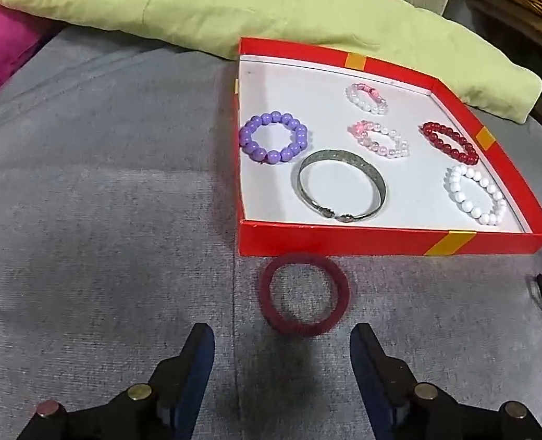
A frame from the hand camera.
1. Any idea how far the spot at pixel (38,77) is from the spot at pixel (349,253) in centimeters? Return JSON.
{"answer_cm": 38.3}
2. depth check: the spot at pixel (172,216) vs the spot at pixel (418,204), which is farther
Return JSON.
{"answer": "spot at pixel (418,204)"}
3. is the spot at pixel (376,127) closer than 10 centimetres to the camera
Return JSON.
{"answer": false}
